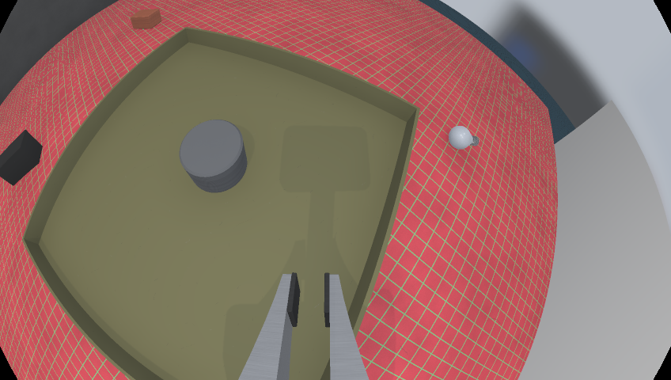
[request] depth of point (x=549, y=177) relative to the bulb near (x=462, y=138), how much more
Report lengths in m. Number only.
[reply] 0.073
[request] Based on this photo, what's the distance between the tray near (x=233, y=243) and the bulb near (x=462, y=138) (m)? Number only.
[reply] 0.235
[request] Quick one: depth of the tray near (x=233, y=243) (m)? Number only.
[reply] 0.145
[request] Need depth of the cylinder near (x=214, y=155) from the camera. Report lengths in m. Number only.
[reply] 0.135
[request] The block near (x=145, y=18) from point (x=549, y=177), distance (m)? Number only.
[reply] 0.732
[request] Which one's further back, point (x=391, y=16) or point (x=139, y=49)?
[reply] point (x=391, y=16)
